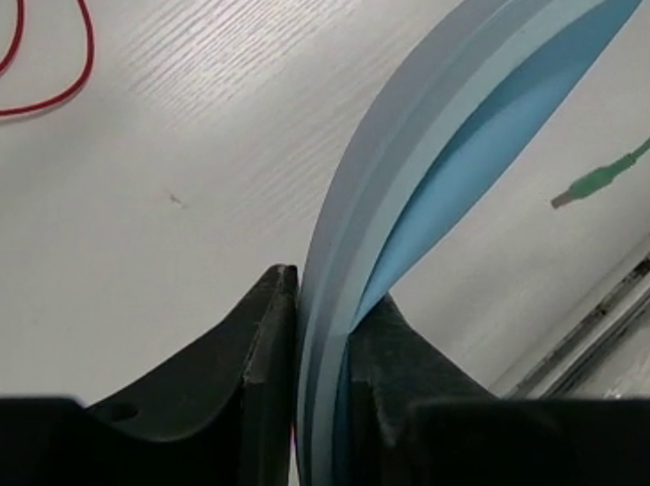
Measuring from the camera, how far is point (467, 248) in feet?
1.26

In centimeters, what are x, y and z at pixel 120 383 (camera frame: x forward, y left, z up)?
(36.4, 10.5, -7.2)

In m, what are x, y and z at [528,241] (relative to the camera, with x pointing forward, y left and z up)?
(0.387, -0.114, 0.001)

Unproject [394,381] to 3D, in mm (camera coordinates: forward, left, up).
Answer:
(86, -9, -17)

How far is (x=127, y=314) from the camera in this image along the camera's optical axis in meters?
0.37

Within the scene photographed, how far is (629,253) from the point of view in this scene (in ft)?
1.29

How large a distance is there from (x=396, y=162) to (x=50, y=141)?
0.30 m

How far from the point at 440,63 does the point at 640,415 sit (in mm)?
79

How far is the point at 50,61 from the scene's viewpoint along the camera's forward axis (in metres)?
0.37

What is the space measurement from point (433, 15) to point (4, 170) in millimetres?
246

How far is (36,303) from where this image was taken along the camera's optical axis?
1.186 ft

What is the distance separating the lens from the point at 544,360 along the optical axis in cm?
38.5

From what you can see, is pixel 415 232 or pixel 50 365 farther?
pixel 50 365

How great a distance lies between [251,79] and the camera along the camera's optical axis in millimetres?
376

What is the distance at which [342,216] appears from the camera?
0.11 meters

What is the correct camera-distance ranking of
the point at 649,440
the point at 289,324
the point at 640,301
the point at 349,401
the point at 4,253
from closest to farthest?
the point at 649,440 → the point at 349,401 → the point at 289,324 → the point at 4,253 → the point at 640,301

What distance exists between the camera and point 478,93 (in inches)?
4.04

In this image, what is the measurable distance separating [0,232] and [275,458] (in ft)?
1.00

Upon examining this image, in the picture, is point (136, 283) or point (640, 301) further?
point (640, 301)

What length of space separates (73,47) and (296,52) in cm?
11.8

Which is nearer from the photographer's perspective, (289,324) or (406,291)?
(289,324)

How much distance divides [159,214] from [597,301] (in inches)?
9.69

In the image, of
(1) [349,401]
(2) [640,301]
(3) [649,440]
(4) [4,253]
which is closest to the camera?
(3) [649,440]
